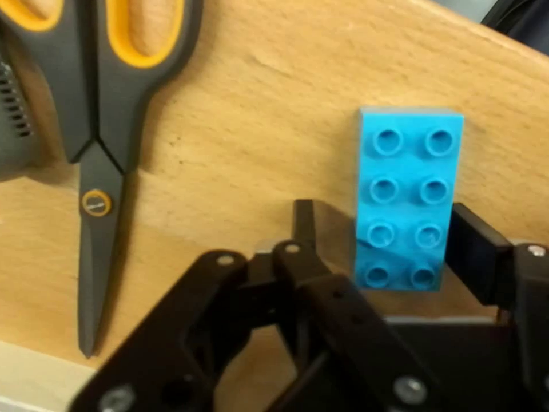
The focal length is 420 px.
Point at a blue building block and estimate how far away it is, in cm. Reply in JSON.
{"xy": [410, 135], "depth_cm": 14.0}
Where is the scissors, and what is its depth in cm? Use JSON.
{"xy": [106, 78], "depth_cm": 14.5}
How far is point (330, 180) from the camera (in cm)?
16.5
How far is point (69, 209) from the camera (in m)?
0.18
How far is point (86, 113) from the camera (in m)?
0.15
